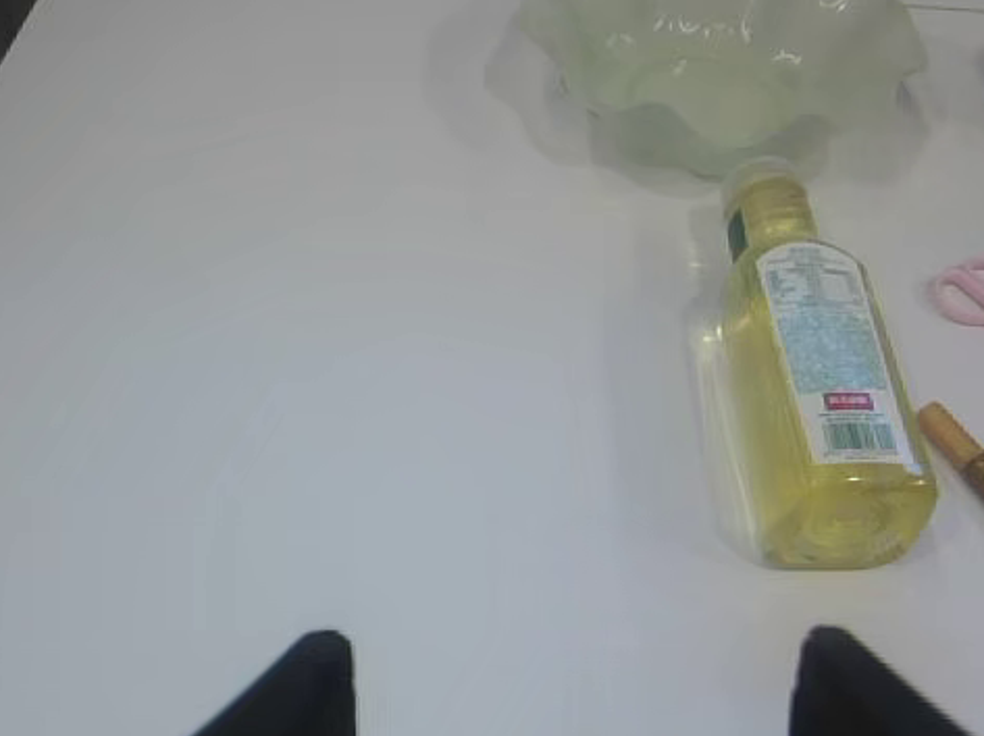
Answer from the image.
- Tell me which way, left or right, the TCP should go for the yellow bottle at pixel 816,366.
- Right, I think.
- Estimate how much forward motion is left before the fingertips draw even with the yellow bottle at pixel 816,366. [cm]
- 27.8 cm from the fingertips.
